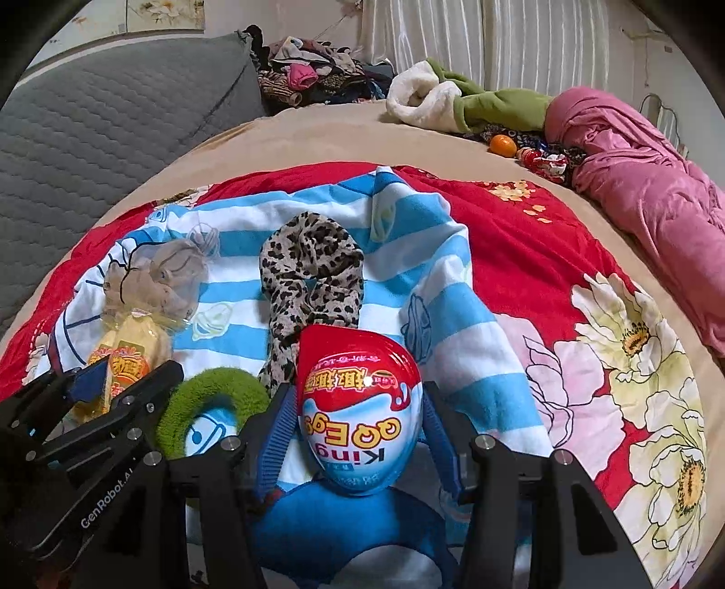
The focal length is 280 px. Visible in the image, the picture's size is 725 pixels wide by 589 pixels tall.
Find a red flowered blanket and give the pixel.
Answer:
[521,236]

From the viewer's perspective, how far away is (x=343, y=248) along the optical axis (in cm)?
15.6

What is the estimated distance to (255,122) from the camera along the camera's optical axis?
0.810 m

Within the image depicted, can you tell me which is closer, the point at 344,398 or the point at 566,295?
the point at 344,398

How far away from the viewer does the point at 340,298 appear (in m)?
0.147

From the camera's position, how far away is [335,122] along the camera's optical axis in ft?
2.319

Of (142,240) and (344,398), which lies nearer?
(344,398)

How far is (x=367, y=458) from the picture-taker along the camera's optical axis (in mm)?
90

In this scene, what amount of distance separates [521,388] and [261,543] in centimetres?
13.1

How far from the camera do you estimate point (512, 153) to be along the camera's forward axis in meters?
0.488

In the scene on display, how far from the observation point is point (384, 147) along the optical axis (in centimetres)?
47.2

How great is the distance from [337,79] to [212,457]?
175.9 centimetres

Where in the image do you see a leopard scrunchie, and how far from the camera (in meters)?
(313, 277), 0.163 meters

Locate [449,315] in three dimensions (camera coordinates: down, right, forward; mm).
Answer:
(-1, 40, 121)

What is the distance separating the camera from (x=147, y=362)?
0.121 metres

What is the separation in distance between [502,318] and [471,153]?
472 mm

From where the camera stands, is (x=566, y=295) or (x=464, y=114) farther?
(x=464, y=114)

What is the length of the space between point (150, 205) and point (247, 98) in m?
1.120

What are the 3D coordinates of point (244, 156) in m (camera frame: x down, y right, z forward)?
(-0.347, -0.252, 0.493)
